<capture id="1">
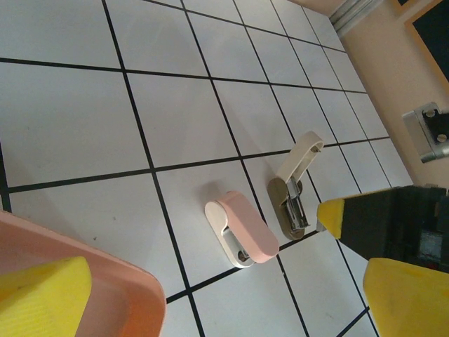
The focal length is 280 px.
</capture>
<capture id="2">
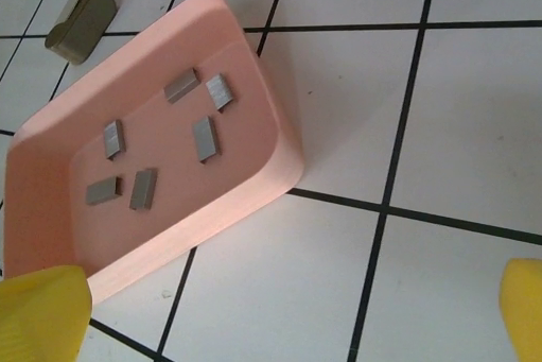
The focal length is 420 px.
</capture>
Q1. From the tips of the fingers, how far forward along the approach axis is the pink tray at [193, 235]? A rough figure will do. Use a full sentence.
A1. Along where the gripper points, the separation between its tips and the pink tray at [193, 235] is 0.10 m.

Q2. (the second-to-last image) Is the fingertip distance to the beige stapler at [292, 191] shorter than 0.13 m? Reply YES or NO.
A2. NO

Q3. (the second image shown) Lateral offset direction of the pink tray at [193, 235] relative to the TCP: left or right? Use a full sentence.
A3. For alignment with the pink tray at [193, 235], the direction of travel is left.

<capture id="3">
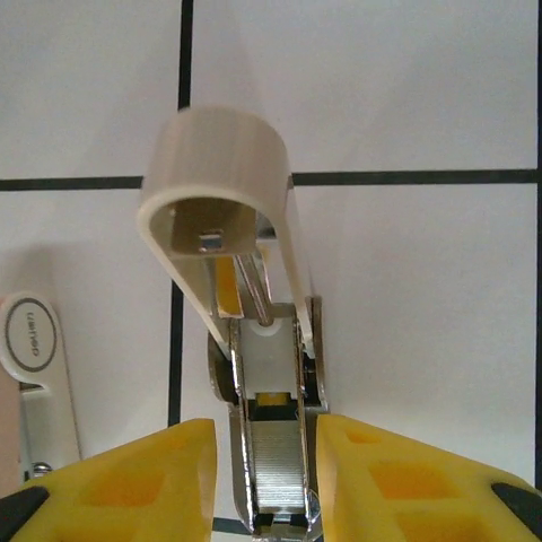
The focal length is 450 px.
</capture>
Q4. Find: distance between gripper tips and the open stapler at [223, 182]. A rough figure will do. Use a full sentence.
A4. The gap from the gripper tips to the open stapler at [223, 182] is around 0.06 m.

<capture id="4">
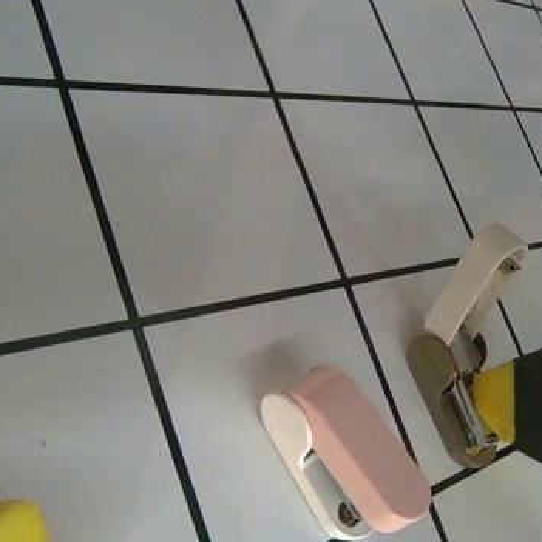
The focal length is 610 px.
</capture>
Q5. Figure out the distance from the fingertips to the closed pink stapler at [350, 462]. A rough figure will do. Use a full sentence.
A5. The closed pink stapler at [350, 462] lies roughly 0.11 m from the fingertips.

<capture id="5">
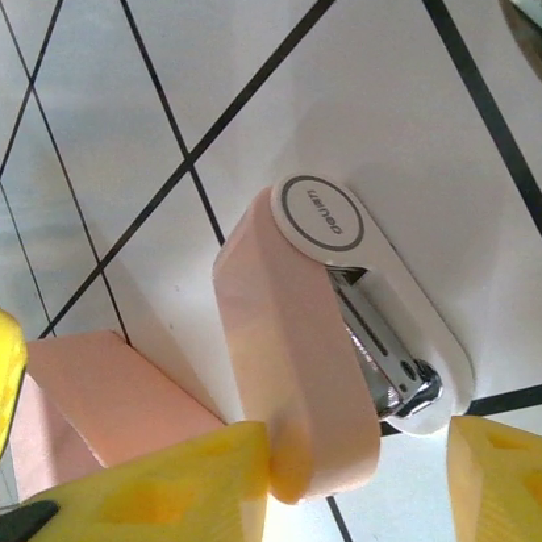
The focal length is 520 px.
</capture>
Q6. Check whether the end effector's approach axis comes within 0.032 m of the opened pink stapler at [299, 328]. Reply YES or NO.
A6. YES

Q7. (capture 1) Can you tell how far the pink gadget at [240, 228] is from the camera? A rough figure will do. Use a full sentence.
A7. The distance from the camera to the pink gadget at [240, 228] is 0.22 m.

